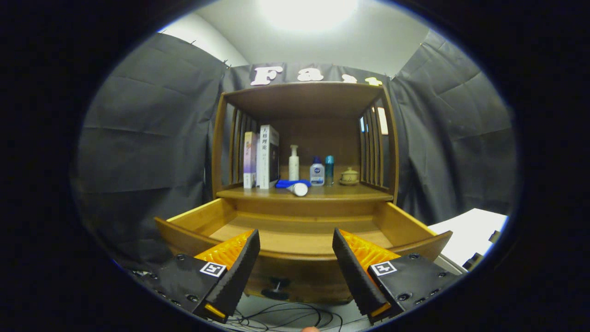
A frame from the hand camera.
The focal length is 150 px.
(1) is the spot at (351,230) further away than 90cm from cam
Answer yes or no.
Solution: No
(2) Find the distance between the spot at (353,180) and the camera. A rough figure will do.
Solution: 61cm
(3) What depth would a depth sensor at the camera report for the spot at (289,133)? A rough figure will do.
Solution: 75cm
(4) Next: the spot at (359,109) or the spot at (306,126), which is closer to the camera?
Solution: The spot at (359,109)
